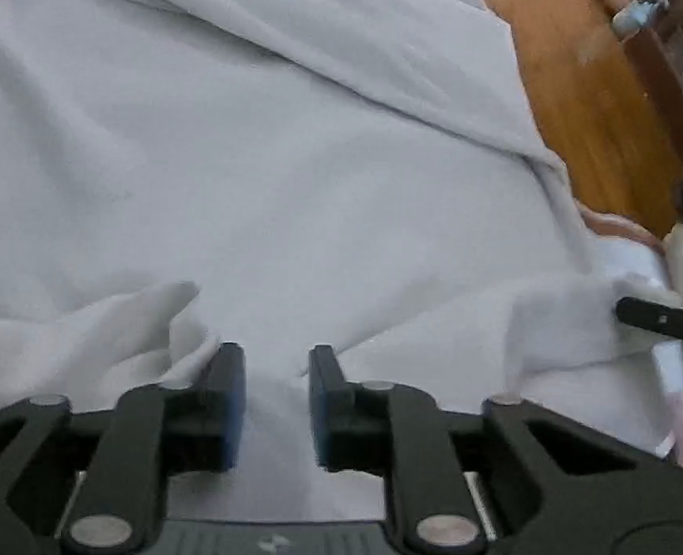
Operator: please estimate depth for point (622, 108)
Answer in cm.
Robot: 80.3 cm
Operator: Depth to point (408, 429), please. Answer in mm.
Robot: 92 mm
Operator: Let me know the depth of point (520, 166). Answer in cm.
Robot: 39.4 cm
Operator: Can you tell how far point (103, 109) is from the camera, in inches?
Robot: 7.2 in
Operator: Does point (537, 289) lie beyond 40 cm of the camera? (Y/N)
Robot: N
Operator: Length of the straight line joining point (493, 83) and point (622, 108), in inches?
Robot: 20.7 in
